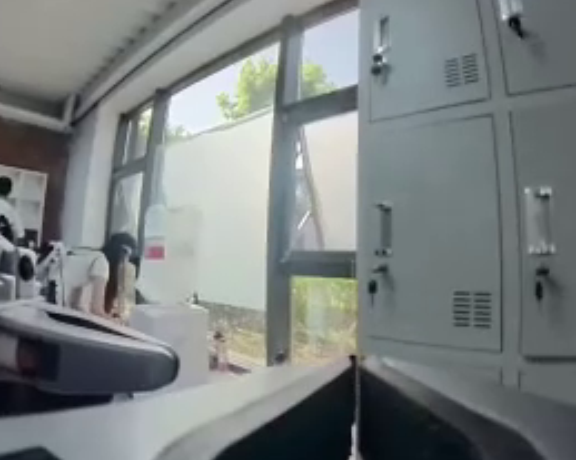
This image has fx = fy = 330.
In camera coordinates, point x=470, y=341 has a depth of 51.6 cm.
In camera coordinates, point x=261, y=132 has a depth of 205.7 cm.
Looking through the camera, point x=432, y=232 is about 57.3 cm away.
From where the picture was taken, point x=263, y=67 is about 210.4 cm away.
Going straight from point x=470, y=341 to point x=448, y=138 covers 37.0 cm.
